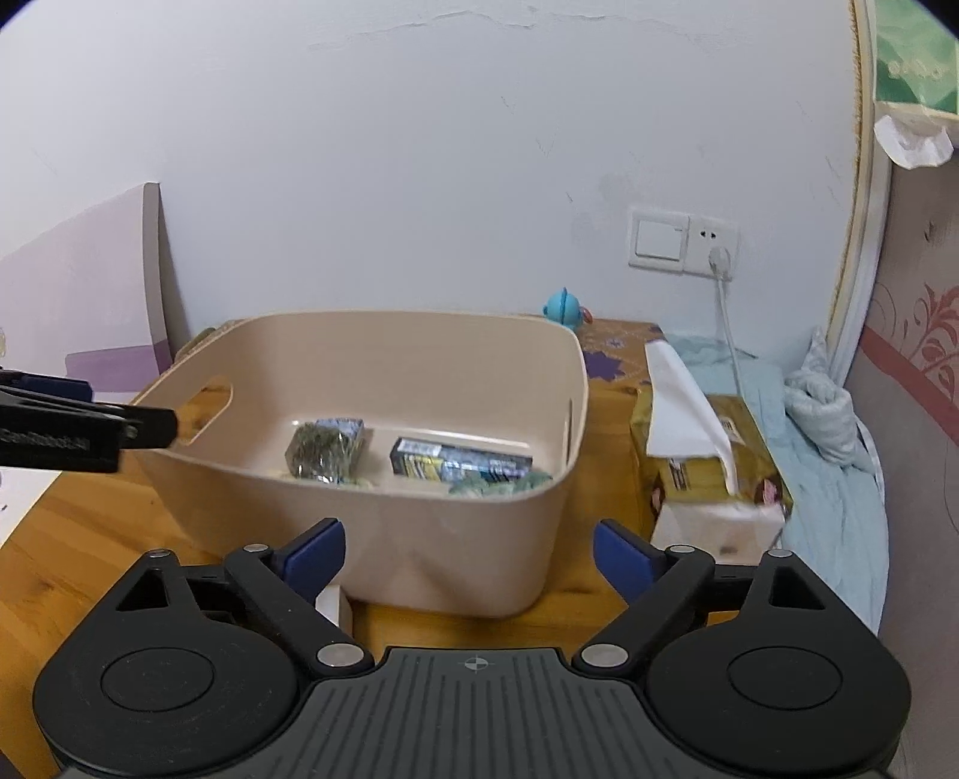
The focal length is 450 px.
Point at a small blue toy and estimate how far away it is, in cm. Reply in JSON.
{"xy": [564, 307], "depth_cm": 54.0}
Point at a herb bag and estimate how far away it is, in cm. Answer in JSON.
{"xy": [321, 453], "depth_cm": 32.0}
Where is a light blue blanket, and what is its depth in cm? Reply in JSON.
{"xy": [828, 480], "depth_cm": 42.5}
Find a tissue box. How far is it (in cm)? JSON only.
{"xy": [708, 462], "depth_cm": 26.7}
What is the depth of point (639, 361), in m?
0.533
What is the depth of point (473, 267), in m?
0.626
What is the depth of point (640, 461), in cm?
30.5
